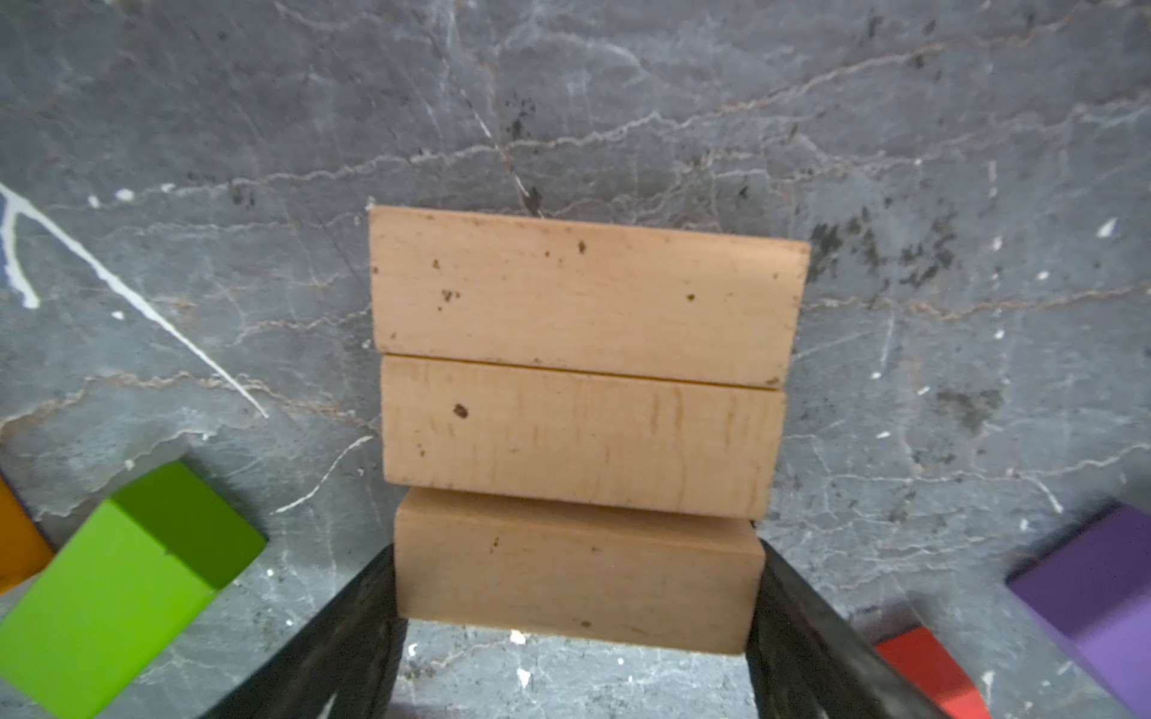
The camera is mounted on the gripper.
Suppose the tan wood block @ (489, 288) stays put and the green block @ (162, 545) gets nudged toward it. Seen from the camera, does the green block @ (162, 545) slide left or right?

right

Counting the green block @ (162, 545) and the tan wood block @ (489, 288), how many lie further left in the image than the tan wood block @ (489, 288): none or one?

one

